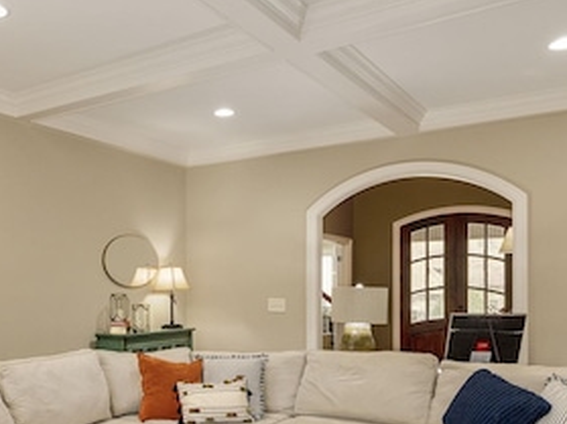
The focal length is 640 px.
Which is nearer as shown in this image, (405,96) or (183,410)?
(183,410)

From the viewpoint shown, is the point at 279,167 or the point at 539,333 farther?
the point at 279,167

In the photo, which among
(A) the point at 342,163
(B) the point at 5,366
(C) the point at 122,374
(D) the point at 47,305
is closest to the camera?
(B) the point at 5,366

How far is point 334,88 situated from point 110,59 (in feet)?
4.53

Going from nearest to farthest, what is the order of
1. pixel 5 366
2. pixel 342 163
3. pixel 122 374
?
pixel 5 366 < pixel 122 374 < pixel 342 163

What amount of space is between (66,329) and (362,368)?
2.34 m

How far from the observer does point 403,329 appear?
8197 mm

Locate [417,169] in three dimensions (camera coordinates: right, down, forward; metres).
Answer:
(1.03, -0.32, 5.44)

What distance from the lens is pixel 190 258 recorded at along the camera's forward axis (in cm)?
630

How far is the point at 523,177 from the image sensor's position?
507cm

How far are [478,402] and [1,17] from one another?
10.2 ft

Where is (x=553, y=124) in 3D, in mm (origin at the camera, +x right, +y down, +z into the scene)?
(1861, -586, 5010)

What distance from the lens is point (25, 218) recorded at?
14.9 feet

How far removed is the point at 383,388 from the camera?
12.8 ft

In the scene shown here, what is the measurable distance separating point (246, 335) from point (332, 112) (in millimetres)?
2192

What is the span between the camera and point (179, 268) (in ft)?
19.6

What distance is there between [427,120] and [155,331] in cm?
279

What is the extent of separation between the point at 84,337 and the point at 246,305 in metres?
1.62

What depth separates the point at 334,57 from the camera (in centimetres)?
372

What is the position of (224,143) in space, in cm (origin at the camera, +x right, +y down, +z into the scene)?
(-58, -63, 606)

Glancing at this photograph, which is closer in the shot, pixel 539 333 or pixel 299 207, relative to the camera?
pixel 539 333

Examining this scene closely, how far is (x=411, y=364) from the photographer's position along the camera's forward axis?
3993mm

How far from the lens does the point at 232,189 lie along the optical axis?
20.2ft
